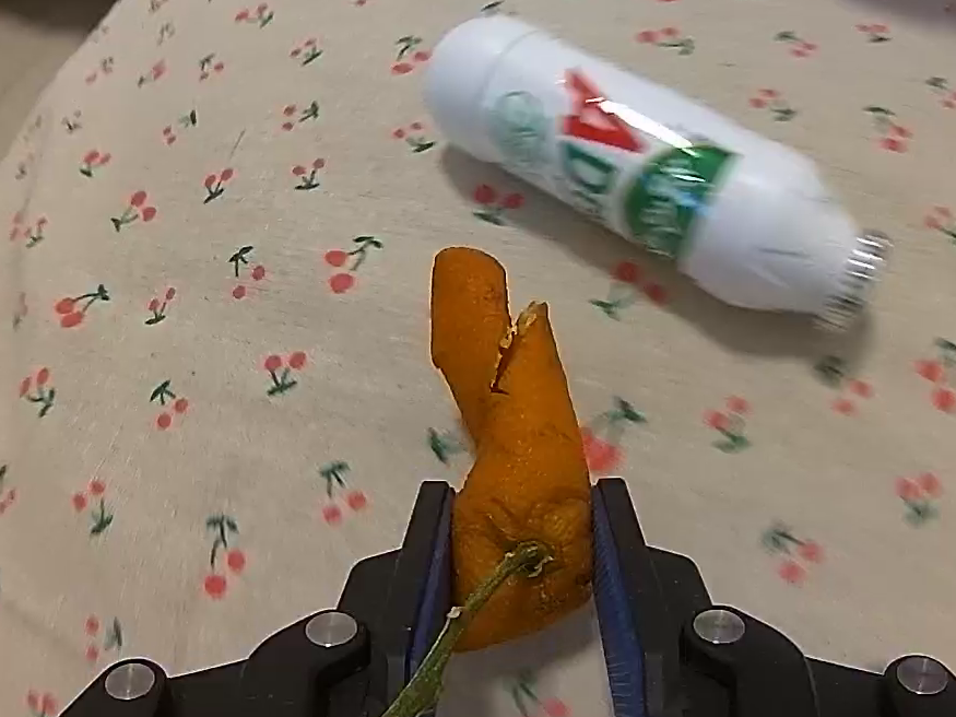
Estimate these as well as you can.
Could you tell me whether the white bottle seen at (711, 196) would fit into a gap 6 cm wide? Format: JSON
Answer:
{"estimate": true}
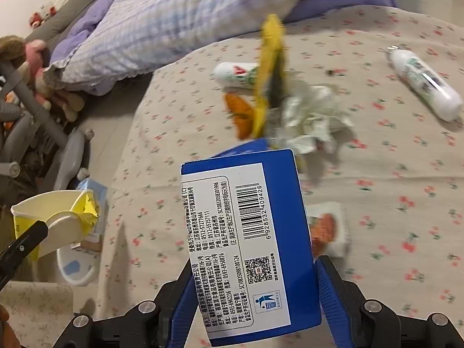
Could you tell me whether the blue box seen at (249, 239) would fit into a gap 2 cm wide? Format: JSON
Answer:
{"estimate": false}
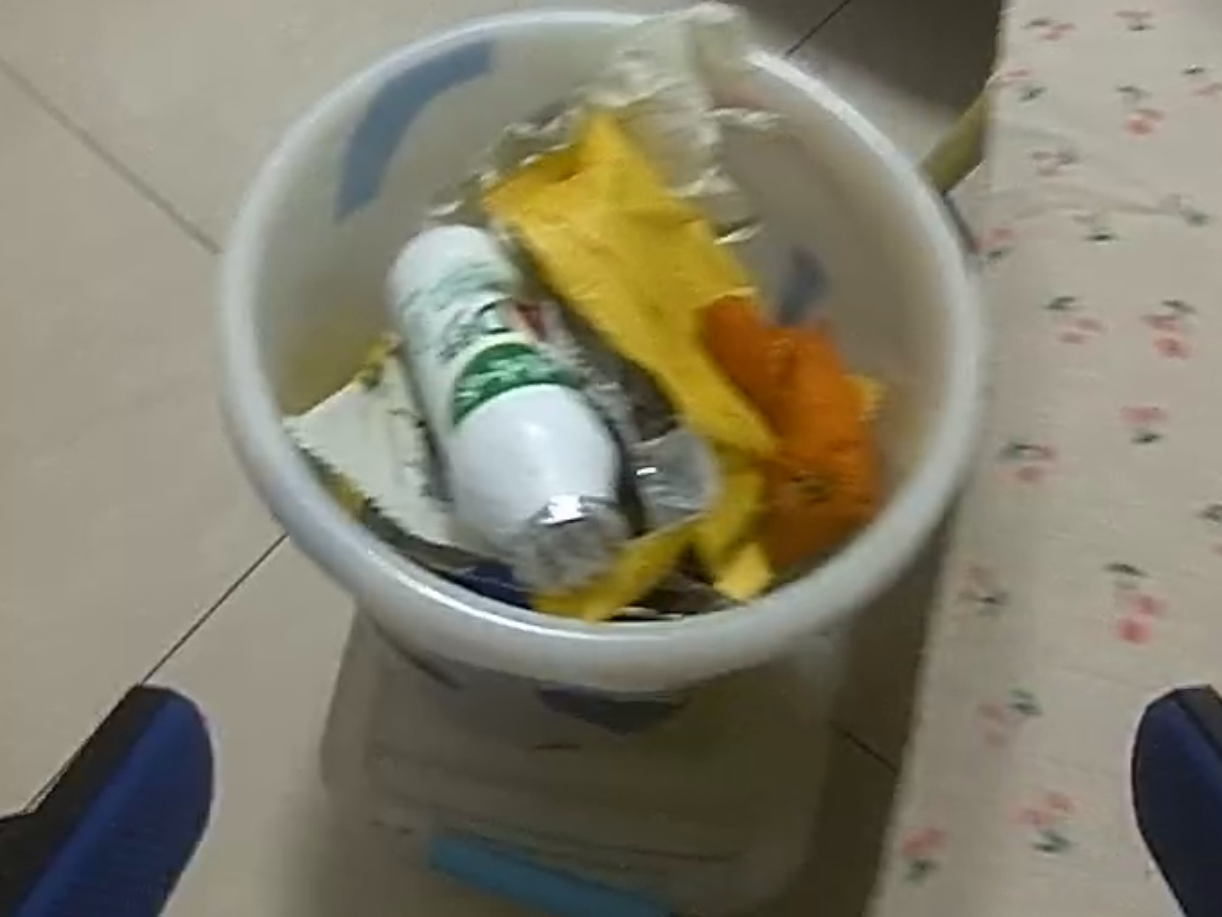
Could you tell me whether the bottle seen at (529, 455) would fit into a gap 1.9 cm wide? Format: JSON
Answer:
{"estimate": false}
